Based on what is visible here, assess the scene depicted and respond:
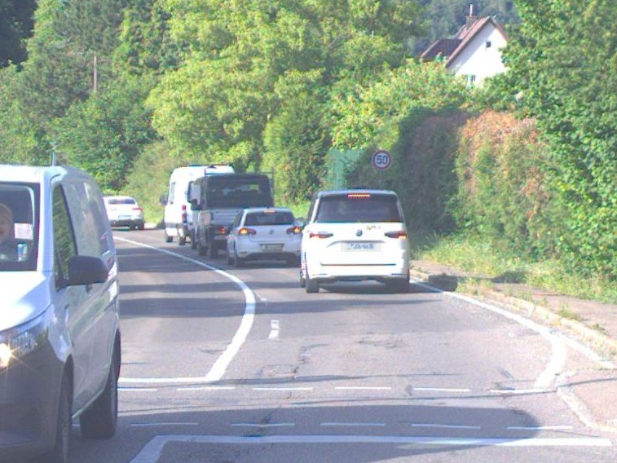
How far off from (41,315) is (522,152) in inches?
1892

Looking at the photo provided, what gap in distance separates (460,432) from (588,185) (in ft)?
103

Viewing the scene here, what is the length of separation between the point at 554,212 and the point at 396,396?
1416 inches

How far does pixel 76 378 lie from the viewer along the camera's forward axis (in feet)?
53.0

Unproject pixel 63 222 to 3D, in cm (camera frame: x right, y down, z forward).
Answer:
(-152, -6, 1732)

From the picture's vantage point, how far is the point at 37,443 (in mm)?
16105

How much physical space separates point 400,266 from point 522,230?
1390cm

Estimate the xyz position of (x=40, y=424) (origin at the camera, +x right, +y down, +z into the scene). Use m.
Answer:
(-1.54, 1.10, 16.07)

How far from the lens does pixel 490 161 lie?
68667 mm

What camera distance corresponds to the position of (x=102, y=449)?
16.8 m

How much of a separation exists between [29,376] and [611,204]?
3490 centimetres

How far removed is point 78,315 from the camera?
16.3 m

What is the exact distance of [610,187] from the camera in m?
49.9

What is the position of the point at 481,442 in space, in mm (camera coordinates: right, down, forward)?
(1171, 1419, 18884)

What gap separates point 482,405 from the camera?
22674mm

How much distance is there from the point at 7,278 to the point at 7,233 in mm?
1904

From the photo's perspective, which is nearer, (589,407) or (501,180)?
(589,407)

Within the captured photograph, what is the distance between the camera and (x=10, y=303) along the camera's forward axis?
16.3 m

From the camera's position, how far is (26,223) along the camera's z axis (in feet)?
58.9
